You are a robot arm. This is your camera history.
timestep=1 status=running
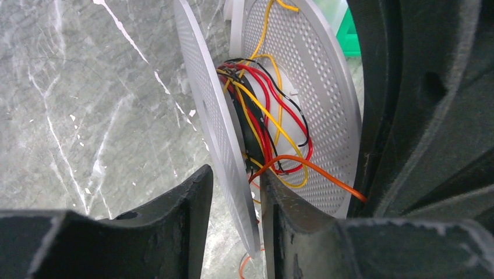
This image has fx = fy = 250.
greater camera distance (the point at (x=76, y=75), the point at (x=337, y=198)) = the point at (x=76, y=75)
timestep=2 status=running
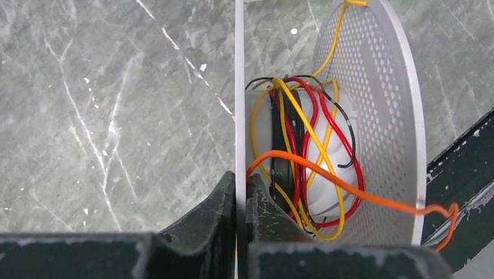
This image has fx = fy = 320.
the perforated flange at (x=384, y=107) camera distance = 140 millimetres
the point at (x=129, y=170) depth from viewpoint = 364 millimetres
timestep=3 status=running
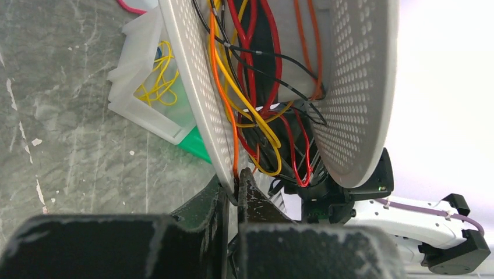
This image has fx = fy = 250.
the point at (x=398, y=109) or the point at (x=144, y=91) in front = the point at (x=144, y=91)
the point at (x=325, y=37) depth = 156 millimetres
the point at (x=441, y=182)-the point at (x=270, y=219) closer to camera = the point at (x=270, y=219)
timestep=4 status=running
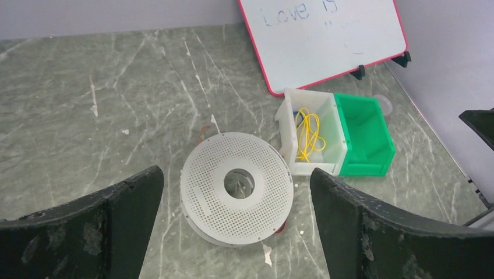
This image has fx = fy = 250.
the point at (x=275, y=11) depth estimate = 622 millimetres
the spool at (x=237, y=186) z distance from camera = 502 millimetres
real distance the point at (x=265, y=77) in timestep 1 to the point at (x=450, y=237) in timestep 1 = 157 millimetres
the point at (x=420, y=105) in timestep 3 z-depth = 656 millimetres
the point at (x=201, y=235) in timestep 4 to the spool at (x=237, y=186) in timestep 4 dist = 113 millimetres
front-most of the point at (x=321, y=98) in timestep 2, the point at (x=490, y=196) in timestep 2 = the point at (x=321, y=98) in timestep 2
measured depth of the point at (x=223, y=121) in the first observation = 108 millimetres
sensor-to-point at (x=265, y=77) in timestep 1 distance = 178 millimetres
